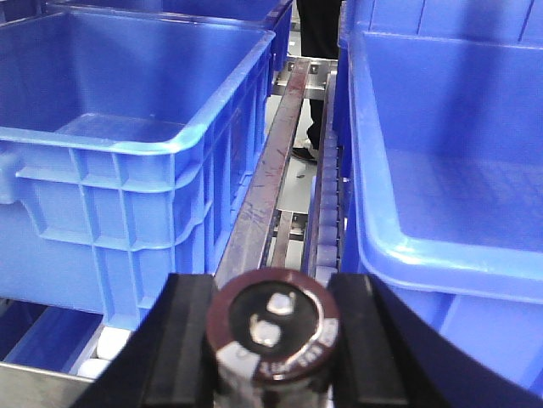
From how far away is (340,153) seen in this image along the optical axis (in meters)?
0.63

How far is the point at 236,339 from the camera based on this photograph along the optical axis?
83 millimetres

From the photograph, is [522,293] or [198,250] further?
[198,250]

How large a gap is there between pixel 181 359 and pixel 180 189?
198 millimetres

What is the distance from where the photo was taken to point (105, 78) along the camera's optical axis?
25.34 inches

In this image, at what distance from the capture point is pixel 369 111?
31.5 cm

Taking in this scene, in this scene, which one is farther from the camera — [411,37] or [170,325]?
[411,37]

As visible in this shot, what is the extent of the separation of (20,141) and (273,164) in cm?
33.4

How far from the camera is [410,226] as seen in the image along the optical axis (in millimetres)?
478

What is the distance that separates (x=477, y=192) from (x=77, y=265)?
0.46 m

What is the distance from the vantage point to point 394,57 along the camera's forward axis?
56.0 cm

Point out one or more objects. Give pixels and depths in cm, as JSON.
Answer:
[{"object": "cylindrical capacitor", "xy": [271, 317], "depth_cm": 8.8}]

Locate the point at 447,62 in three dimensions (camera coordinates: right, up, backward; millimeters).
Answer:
(227, 165, -552)

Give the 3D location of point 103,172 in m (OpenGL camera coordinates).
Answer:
(-0.100, 0.011, -0.259)

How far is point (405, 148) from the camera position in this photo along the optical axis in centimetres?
62.0

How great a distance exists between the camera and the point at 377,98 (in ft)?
1.94

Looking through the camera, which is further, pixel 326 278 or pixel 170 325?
pixel 326 278

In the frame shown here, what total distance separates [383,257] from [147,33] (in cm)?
53.0
